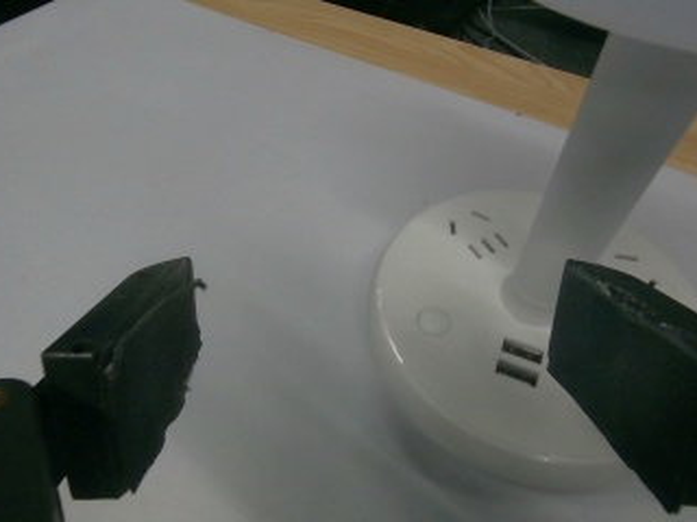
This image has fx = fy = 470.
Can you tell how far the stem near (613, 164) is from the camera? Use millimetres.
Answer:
114 mm
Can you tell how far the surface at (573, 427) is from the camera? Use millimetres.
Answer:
144 mm
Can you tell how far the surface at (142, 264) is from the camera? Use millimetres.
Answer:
220 mm
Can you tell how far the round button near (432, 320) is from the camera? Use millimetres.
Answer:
167 mm
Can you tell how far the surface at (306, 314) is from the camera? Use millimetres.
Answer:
203 mm
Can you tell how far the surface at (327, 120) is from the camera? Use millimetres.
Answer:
287 mm
